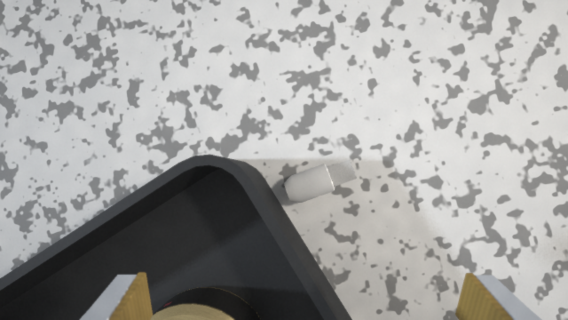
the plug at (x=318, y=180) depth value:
18.8 centimetres.
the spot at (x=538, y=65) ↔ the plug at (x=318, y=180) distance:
16.3 centimetres.
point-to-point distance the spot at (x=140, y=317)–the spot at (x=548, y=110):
25.1 centimetres.
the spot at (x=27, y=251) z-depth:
22.1 centimetres.
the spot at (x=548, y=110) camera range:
19.6 centimetres.
